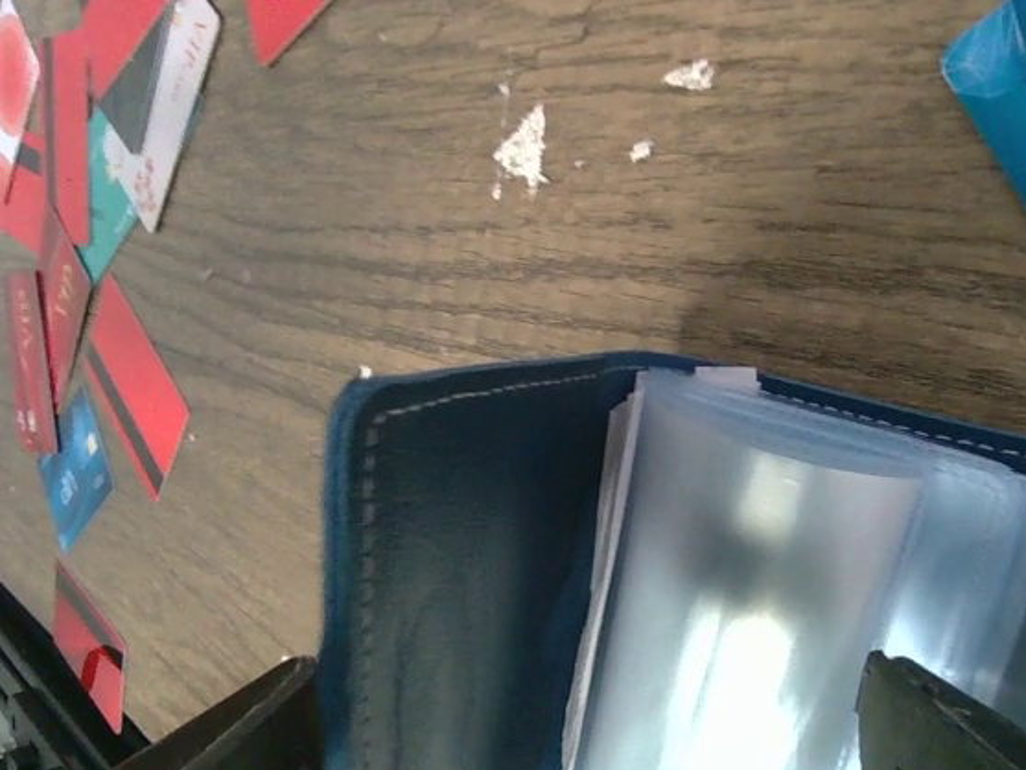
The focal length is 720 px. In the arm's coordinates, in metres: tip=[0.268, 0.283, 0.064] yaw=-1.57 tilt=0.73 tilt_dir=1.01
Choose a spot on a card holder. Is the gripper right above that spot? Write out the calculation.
Card holder: pixel (461, 608)
Spot straight below the gripper: (679, 654)
Error right in the picture ~ -0.013 m
Error up in the picture ~ 0.013 m
Picture right, in the arm's axes = (cos(yaw), sin(yaw)) = (cos(-1.57), sin(-1.57)) = (0.001, -1.000)
Picture up, in the arm's axes = (-sin(yaw), cos(yaw)) = (1.000, 0.001)
Move = error right * picture right + error up * picture up = -0.013 * (0.001, -1.000) + 0.013 * (1.000, 0.001) = (0.013, 0.013) m
Goal = tip + move = (0.268, 0.283) + (0.013, 0.013) = (0.281, 0.296) m
Length of the move = sqrt(0.013**2 + 0.013**2) = 0.018 m
Lined up (within 0.02 m)? 0.018 < 0.02, so yes
